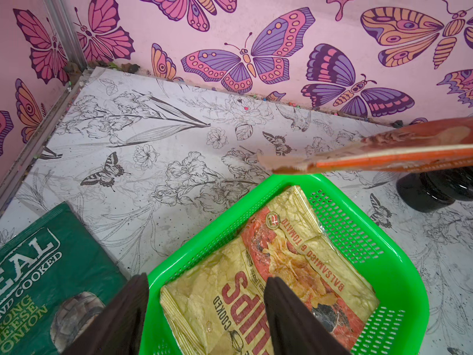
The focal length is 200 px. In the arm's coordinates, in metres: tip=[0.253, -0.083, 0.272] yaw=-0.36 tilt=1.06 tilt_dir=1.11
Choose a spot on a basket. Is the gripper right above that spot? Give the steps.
Basket: pixel (387, 245)
Going straight down, the gripper lands at: (183, 303)
Offset right in the image: about 0.306 m
Offset up in the image: about 0.069 m
Image right, in the arm's axes = (cos(yaw), sin(yaw)) = (cos(-0.36), sin(-0.36)) = (0.936, -0.352)
Image up, in the arm's axes = (-sin(yaw), cos(yaw)) = (0.352, 0.936)
Move = offset right * image right + offset up * image up = 0.306 * (0.936, -0.352) + 0.069 * (0.352, 0.936) = (0.311, -0.043) m
Target = tip + move = (0.253, -0.083) + (0.311, -0.043) = (0.564, -0.126) m
Length of the move = sqrt(0.311^2 + (-0.043)^2) = 0.314 m
Lined up (within 0.02 m)? 0.314 >= 0.02, so no
